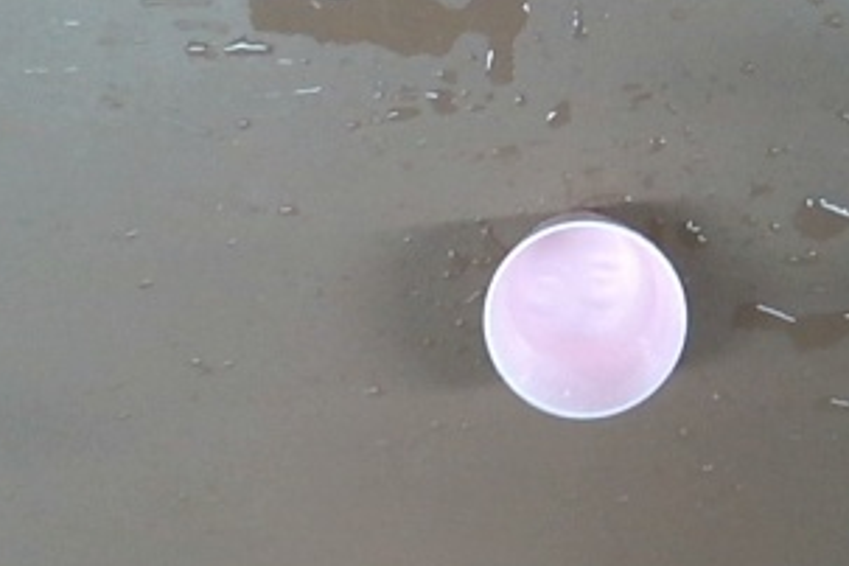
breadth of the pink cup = 8 centimeters
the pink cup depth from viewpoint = 46 centimeters
